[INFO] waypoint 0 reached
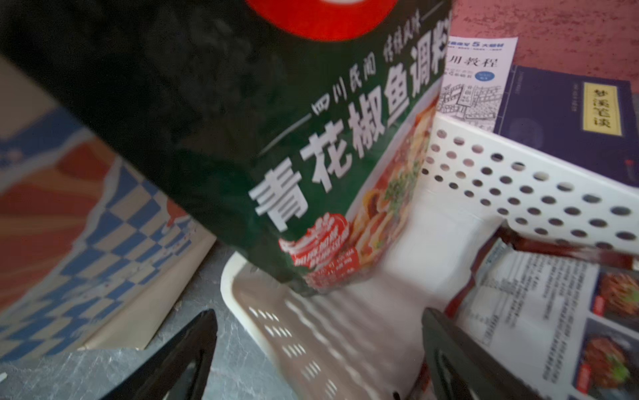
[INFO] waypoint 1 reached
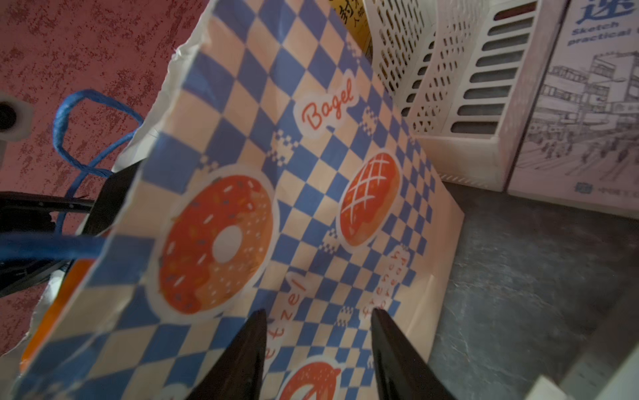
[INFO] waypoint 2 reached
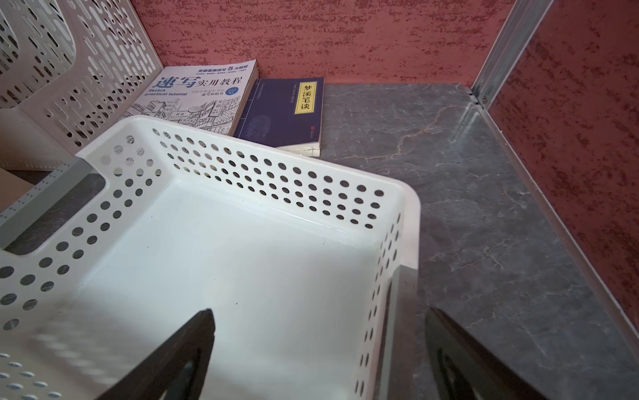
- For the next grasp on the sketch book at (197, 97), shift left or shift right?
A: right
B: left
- B
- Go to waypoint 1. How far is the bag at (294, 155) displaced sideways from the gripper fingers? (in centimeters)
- Left by 1.0 centimetres.
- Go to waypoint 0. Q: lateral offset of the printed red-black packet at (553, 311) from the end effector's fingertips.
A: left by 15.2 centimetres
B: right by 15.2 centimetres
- B
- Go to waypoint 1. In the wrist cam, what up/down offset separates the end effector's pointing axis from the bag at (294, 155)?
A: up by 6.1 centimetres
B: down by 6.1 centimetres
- A
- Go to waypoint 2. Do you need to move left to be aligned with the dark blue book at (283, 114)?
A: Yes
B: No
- A
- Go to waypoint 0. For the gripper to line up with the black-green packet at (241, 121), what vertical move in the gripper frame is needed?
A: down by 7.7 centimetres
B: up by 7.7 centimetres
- B
